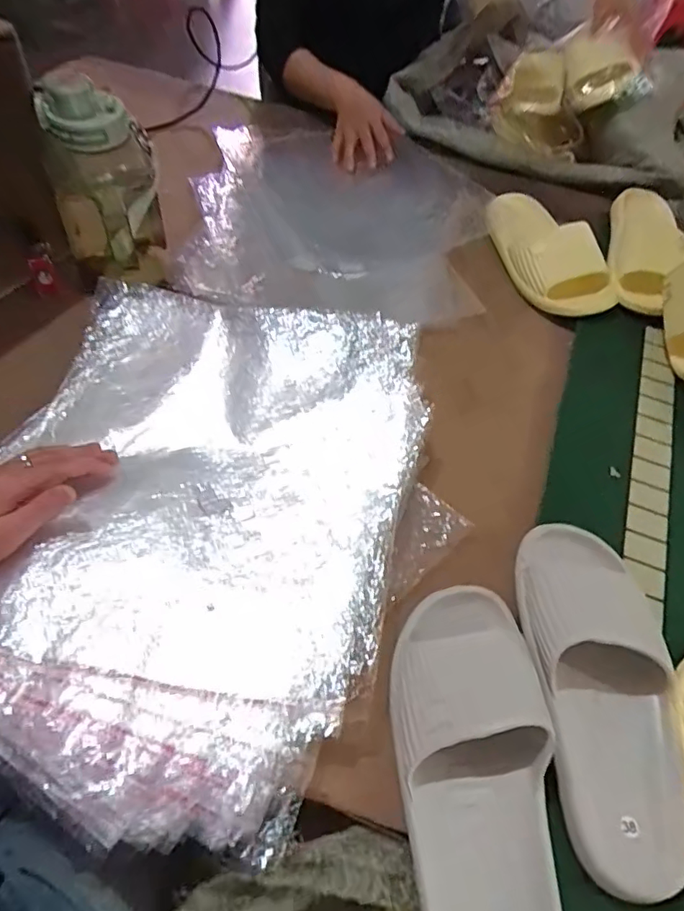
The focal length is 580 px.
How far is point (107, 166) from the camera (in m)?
0.578
